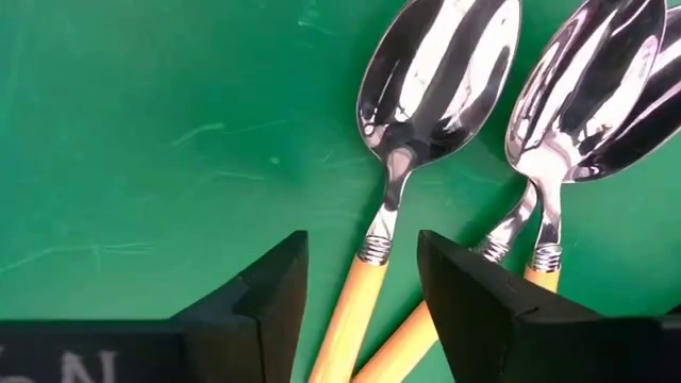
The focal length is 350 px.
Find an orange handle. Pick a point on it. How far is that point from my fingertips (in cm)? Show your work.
Where the fingertips would meet: at (372, 249), depth: about 10.9 cm
Orange handle: at (336, 356), depth: about 15.5 cm
Ahead = object depth - fingertip depth = 15.5 - 10.9 = 4.6 cm
Right of the fingertips: about -1.1 cm
Down from the fingertips: about 5.7 cm
Straight-line distance = sqrt(ahead^2 + right^2 + down^2) = sqrt(4.6^2 + (-1.1)^2 + 5.7^2) = 7.4 cm
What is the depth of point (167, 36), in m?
0.11
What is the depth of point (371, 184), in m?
0.13
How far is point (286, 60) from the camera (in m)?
0.11
